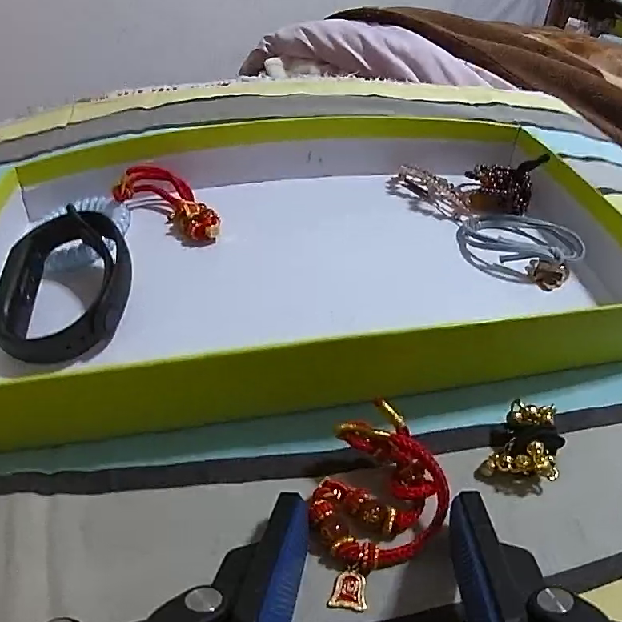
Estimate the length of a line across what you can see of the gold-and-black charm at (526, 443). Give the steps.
True size ≈ 2.2 cm
Opposite edges: (490, 436), (559, 450)
Size in pixels = √((559 - 490)² + (450 - 436)²) = 70 px
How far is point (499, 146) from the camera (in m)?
0.25
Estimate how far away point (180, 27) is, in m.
0.94
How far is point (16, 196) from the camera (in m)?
0.18
